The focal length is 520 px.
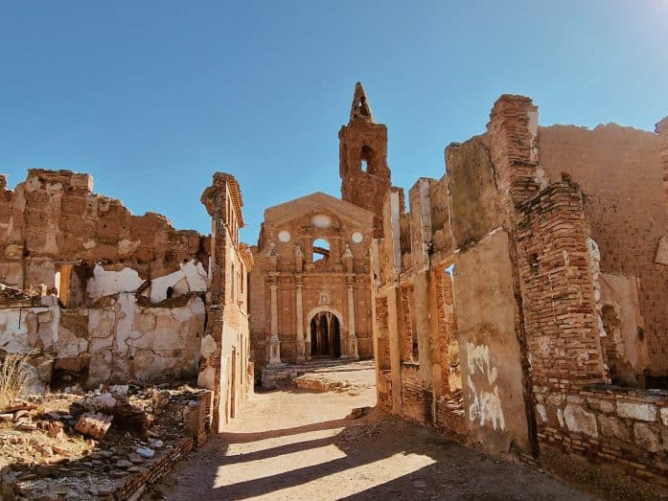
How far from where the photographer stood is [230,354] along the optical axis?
1344 cm

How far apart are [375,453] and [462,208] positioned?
182 inches

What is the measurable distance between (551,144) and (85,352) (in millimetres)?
10050

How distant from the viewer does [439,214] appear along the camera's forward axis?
10.7m

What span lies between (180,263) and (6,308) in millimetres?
3762

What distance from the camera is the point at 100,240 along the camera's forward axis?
1286 cm

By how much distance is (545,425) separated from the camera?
6693 mm

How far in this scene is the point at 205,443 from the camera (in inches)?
396

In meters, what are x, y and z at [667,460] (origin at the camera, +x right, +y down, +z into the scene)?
(3.11, 1.96, 4.90)

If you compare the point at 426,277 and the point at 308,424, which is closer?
the point at 426,277

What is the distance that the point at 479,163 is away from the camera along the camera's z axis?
865 cm

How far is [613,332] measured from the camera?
6691mm

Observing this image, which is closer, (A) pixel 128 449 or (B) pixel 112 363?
(A) pixel 128 449

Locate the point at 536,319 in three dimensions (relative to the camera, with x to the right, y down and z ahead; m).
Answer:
(2.68, 0.91, 6.93)

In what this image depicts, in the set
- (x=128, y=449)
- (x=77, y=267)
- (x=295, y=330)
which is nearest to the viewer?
(x=128, y=449)

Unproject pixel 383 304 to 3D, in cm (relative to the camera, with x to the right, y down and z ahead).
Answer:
(134, 144, 1405)

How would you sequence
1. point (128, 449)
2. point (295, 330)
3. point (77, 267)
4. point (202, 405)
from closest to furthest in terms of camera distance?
point (128, 449) → point (202, 405) → point (77, 267) → point (295, 330)

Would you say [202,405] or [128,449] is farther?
[202,405]

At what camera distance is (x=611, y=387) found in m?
5.73

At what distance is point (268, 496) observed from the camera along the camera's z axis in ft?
23.7

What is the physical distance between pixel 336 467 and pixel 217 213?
6.72m

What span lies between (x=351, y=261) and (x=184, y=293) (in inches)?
714

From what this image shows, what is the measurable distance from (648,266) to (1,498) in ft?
26.9
